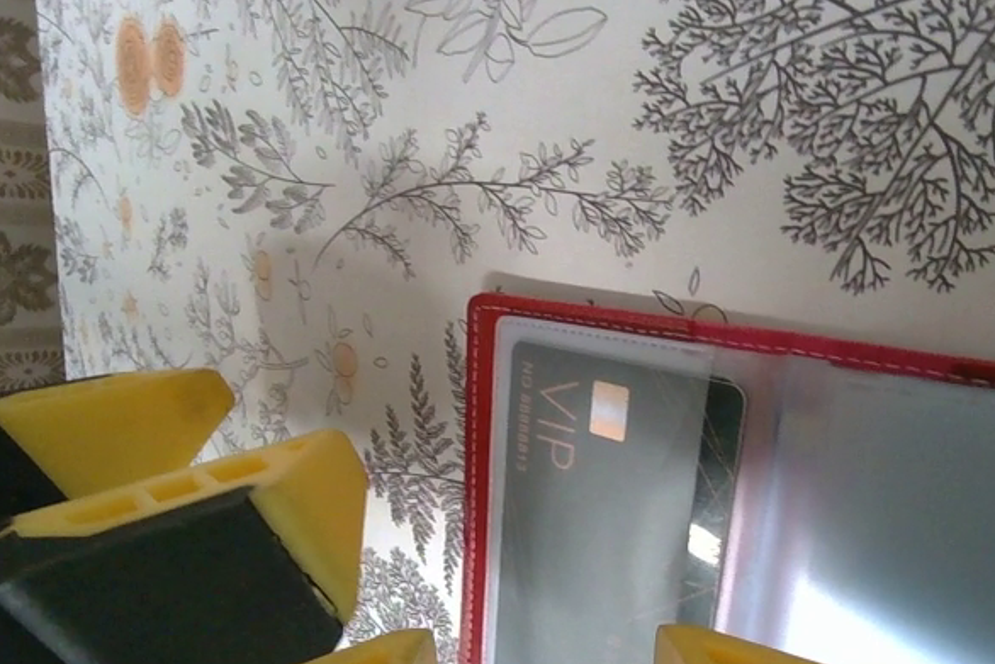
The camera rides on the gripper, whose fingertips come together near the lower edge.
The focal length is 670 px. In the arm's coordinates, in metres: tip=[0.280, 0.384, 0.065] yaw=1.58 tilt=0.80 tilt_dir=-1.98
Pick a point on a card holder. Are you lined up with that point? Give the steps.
Card holder: at (727, 479)
Where the gripper would land if it went straight down: (713, 560)
Offset right in the picture ≈ 0.002 m
Offset up in the picture ≈ 0.017 m
Picture right, in the arm's axes = (cos(yaw), sin(yaw)) = (cos(1.58), sin(1.58)) = (-0.009, 1.000)
Picture up, in the arm's axes = (-sin(yaw), cos(yaw)) = (-1.000, -0.009)
Move = offset right · picture right + offset up · picture up = 0.002 · (-0.009, 1.000) + 0.017 · (-1.000, -0.009) = (-0.017, 0.002) m
Goal = tip + move = (0.280, 0.384) + (-0.017, 0.002) = (0.263, 0.386) m
Distance to move = √((-0.017)² + 0.002²) = 0.017 m
Lined up (within 0.02 m)? 0.017 < 0.02, so yes
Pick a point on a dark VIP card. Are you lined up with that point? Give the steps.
Dark VIP card: at (603, 484)
Where the gripper would land if it went straight down: (713, 560)
Offset right in the picture ≈ -0.027 m
Offset up in the picture ≈ 0.010 m
Picture right, in the arm's axes = (cos(yaw), sin(yaw)) = (cos(1.58), sin(1.58)) = (-0.009, 1.000)
Picture up, in the arm's axes = (-sin(yaw), cos(yaw)) = (-1.000, -0.009)
Move = offset right · picture right + offset up · picture up = -0.027 · (-0.009, 1.000) + 0.010 · (-1.000, -0.009) = (-0.010, -0.027) m
Goal = tip + move = (0.280, 0.384) + (-0.010, -0.027) = (0.270, 0.357) m
Distance to move = √((-0.010)² + (-0.027)²) = 0.029 m
Lined up (within 0.02 m)? 0.029 ≥ 0.02, so no
